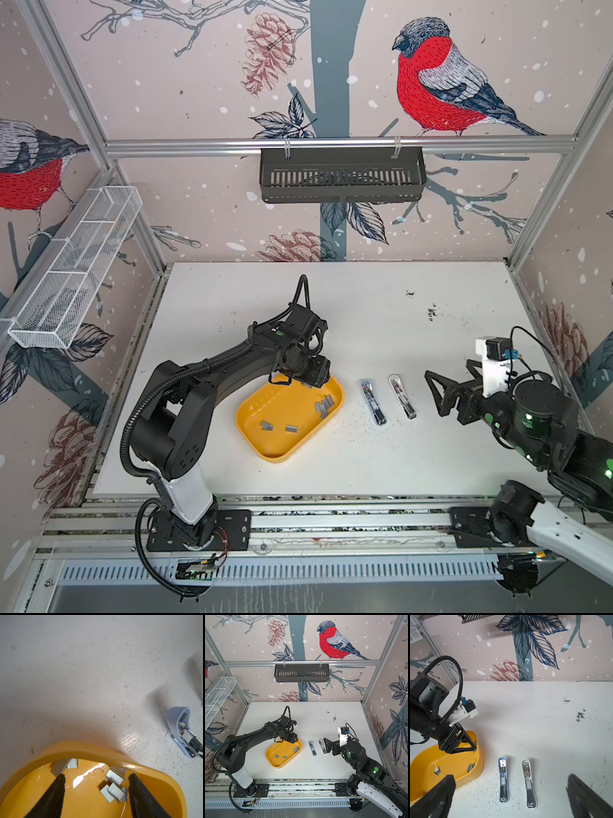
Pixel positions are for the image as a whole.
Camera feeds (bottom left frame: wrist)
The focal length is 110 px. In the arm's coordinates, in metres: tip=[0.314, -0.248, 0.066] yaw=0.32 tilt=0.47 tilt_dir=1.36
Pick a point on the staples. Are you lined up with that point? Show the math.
Staples: at (116, 792)
Going straight down, the gripper lands at: (84, 753)
Gap right in the picture ≈ 0.041 m
Gap up in the picture ≈ -0.051 m
Picture right, in the arm's axes = (cos(yaw), sin(yaw)) = (cos(0.32), sin(0.32)) = (0.949, 0.315)
Picture up, in the arm's axes = (-sin(yaw), cos(yaw)) = (-0.315, 0.949)
Move = gap right · picture right + gap up · picture up = 0.041 · (0.949, 0.315) + (-0.051) · (-0.315, 0.949) = (0.055, -0.035) m
New position = tip + move = (0.314, -0.248) + (0.055, -0.035) = (0.369, -0.283) m
Length of the move = √(0.055² + (-0.035)²) = 0.065 m
Lined up (within 0.02 m)? 0.065 ≥ 0.02, so no
